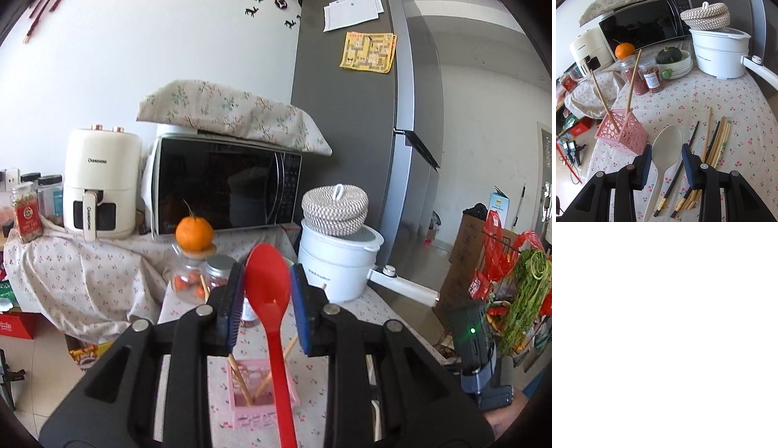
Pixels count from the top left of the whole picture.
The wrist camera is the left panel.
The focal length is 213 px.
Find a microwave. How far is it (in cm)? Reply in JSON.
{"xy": [225, 186], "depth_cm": 55.9}
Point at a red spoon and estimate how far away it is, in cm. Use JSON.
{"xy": [271, 296], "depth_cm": 11.4}
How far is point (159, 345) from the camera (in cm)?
6.1
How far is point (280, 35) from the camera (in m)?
0.795
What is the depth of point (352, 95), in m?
0.670
